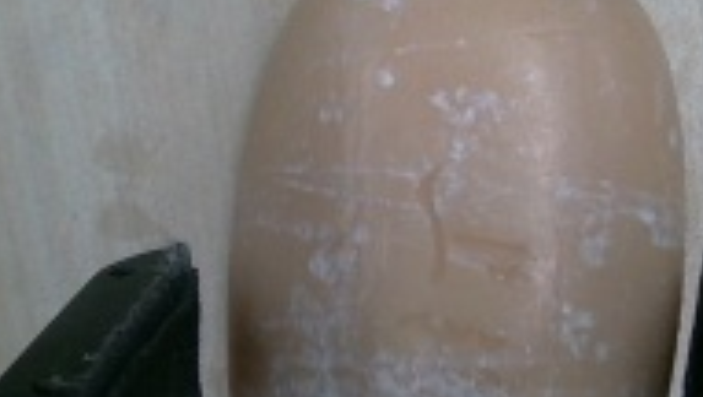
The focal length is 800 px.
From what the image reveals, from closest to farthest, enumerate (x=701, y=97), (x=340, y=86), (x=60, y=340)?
(x=60, y=340), (x=340, y=86), (x=701, y=97)

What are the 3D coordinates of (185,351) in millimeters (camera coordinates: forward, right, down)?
(90, -19, 17)

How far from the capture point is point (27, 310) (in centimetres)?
12.6

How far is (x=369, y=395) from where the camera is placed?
9.4 centimetres

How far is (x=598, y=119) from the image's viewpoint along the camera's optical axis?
3.70 inches

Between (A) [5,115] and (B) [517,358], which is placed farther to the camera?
(A) [5,115]

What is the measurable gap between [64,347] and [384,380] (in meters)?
0.037

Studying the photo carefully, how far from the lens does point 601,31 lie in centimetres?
9.7

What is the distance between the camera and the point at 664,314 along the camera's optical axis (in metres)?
0.090

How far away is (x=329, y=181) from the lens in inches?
3.78

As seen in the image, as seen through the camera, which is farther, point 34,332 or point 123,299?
point 34,332

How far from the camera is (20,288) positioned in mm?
126

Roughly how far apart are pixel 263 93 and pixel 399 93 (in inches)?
0.69

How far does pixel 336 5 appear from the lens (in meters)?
0.100

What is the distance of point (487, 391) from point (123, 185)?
65mm

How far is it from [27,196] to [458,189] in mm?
71

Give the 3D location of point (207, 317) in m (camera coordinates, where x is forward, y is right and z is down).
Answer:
(0.113, -0.020, 0.017)

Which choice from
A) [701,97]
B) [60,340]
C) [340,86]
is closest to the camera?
[60,340]

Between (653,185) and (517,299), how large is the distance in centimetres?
2.2

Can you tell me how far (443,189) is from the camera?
0.093 m

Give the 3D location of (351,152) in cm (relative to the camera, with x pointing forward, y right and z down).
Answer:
(9.5, 0.0, -0.5)

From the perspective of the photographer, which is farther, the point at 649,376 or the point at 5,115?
the point at 5,115

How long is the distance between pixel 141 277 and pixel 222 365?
0.025 meters
